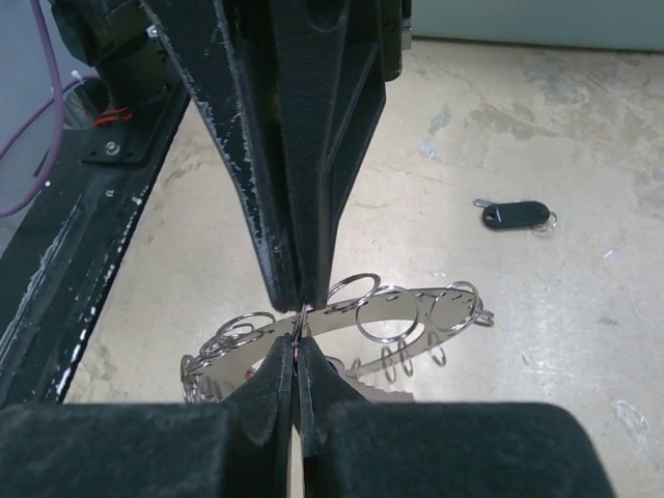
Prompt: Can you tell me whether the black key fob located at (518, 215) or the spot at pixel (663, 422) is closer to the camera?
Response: spot at pixel (663, 422)

